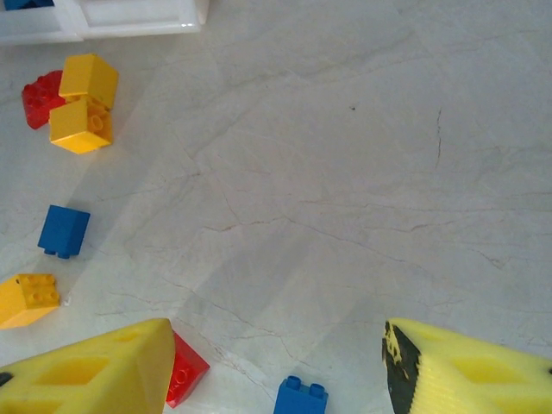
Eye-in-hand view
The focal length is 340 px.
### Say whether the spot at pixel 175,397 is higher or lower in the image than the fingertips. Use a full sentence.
The spot at pixel 175,397 is lower in the image.

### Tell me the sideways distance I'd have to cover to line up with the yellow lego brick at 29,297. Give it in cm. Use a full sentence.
To line the gripper up with the yellow lego brick at 29,297, it needs to move 19.7 centimeters to the left.

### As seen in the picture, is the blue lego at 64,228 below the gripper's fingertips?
No.

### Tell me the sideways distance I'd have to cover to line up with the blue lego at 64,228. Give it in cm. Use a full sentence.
To line the gripper up with the blue lego at 64,228, it needs to move 18.1 centimeters to the left.

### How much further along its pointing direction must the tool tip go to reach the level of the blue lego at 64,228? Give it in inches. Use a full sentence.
For the fingertips to be even with the blue lego at 64,228, the arm must advance 7.2 inches.

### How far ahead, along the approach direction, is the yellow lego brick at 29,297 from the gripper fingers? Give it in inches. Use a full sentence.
The yellow lego brick at 29,297 lies ahead of the gripper tips, along the gripper axis, by 5.6 inches.

